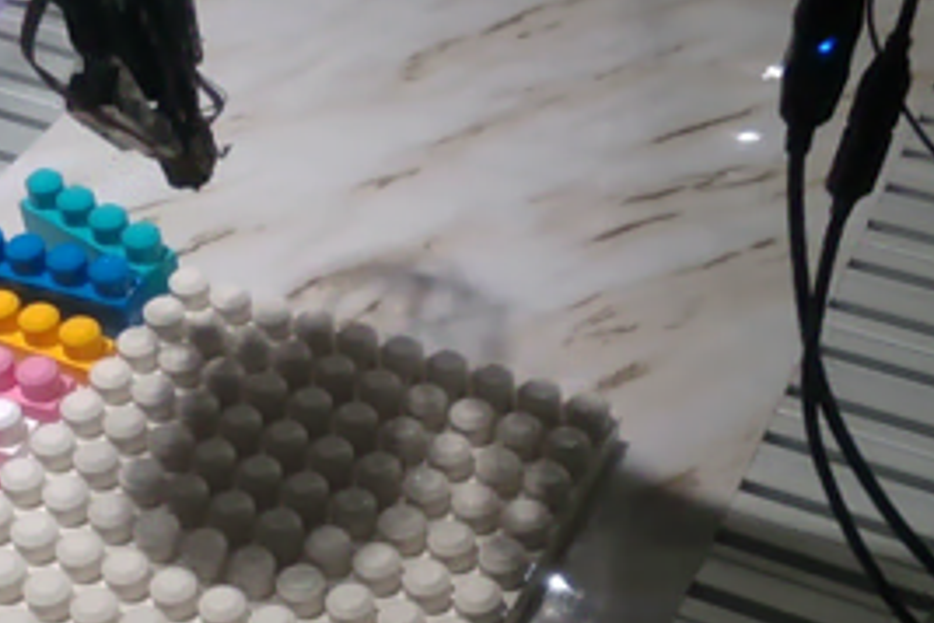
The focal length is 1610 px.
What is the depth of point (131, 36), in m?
0.752
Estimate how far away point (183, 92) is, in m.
0.808
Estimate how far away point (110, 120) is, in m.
0.755
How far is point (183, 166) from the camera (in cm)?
81.1
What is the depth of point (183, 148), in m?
0.811
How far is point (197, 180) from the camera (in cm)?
82.6
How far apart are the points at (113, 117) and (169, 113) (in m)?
0.047
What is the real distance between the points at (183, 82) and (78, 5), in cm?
8.8
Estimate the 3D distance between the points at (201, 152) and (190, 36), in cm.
5.8
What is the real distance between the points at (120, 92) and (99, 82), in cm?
1.0
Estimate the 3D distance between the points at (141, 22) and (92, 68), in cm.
3.4
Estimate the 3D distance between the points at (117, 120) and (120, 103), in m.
0.013
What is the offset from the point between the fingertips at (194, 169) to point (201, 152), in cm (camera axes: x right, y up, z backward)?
0.4, 0.8, 0.3
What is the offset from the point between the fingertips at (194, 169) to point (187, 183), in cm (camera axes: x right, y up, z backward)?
-0.2, -1.0, 1.5
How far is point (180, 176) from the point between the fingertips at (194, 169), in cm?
2.1
